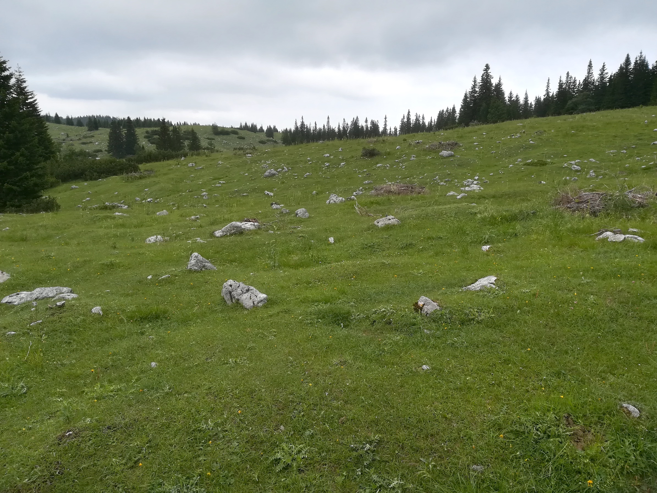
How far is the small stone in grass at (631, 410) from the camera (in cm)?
546.1
